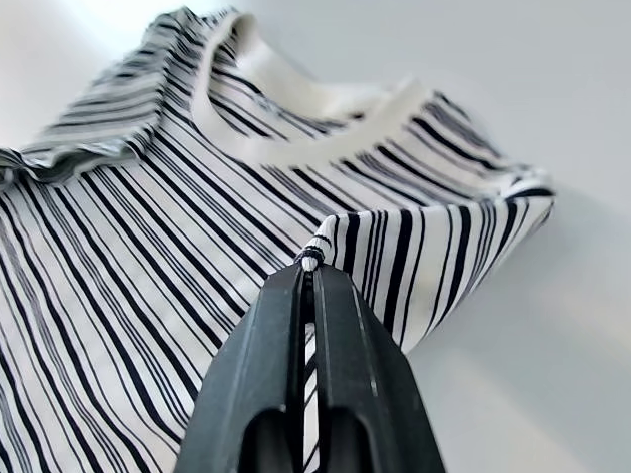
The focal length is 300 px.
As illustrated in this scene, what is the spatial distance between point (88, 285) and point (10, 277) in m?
0.069

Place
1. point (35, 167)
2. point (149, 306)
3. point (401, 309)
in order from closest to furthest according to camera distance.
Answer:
1. point (401, 309)
2. point (149, 306)
3. point (35, 167)

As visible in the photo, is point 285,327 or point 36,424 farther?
point 36,424

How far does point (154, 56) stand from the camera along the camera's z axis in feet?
0.775

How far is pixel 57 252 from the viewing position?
0.185 meters

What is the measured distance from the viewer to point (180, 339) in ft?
0.475

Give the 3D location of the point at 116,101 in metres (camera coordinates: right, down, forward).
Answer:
(-0.148, -0.100, 0.232)

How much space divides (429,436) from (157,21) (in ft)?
1.043

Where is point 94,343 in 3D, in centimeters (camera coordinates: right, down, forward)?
(-11.3, 5.4, 15.2)

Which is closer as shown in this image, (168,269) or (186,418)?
(186,418)

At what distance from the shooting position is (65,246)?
7.34 inches

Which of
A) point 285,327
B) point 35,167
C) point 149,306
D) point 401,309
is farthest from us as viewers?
point 35,167

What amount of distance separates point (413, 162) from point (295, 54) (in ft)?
0.415

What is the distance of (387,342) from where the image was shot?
0.208ft

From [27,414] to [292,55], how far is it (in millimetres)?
258

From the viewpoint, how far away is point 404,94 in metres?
0.165

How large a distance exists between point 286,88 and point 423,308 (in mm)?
152

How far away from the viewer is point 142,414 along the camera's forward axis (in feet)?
0.438

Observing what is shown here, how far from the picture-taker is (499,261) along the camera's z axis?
122 mm

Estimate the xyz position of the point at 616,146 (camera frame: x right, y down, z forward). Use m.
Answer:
(0.138, -0.041, 0.140)

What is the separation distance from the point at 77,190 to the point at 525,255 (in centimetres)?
26.3

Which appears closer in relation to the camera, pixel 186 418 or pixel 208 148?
pixel 186 418

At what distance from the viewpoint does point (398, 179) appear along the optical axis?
149mm
